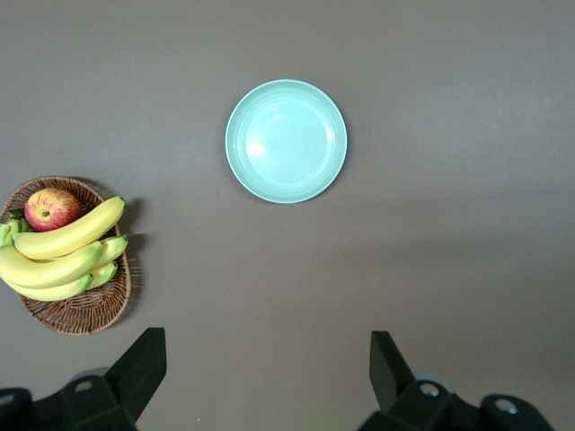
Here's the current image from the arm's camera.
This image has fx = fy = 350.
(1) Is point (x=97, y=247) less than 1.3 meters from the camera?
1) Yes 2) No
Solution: 1
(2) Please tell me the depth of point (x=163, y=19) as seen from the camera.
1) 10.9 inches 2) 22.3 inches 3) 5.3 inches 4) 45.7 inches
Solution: 2
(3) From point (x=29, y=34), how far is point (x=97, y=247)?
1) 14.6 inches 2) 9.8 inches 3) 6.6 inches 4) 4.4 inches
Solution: 1
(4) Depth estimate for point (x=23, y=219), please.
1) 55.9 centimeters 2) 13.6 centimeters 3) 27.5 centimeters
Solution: 1
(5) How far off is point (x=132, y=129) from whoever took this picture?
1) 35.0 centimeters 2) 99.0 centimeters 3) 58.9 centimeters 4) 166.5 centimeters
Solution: 3
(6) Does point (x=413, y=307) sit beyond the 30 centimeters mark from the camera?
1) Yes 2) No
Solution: 1
